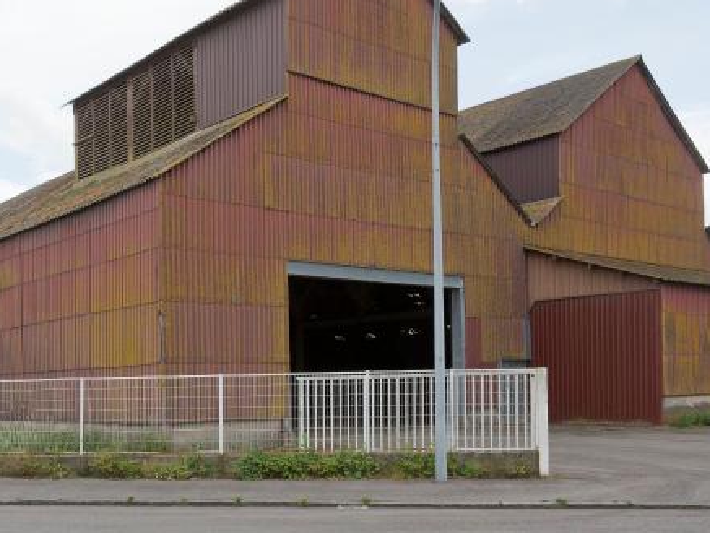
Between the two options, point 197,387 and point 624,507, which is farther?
point 197,387

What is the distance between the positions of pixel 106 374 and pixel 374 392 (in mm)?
8807

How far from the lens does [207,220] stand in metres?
22.8

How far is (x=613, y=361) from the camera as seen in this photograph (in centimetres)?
3077

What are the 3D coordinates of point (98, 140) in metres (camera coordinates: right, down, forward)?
(-8.31, -4.08, 33.28)

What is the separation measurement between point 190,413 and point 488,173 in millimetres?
14262

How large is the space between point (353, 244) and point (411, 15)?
657 cm

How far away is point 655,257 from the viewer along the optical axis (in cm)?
3985

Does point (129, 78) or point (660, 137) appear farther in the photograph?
point (660, 137)

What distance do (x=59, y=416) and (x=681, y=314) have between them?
19.4m

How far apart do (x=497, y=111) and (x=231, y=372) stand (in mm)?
23420

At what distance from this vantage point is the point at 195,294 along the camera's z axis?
22.4 metres

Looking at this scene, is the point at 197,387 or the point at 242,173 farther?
the point at 242,173

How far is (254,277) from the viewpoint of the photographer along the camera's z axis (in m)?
23.5

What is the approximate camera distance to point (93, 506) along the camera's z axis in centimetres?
1400

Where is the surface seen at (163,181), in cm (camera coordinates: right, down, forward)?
(-410, -183, 2210)

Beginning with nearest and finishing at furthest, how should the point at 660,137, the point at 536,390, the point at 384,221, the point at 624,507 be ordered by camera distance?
the point at 624,507, the point at 536,390, the point at 384,221, the point at 660,137

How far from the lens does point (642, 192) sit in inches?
1558

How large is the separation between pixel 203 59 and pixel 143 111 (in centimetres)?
402

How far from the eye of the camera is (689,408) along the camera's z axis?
101 feet

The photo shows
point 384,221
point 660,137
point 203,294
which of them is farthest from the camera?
point 660,137

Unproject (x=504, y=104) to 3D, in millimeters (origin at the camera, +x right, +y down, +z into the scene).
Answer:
(6100, -6625, 43181)

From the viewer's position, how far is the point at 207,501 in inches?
556
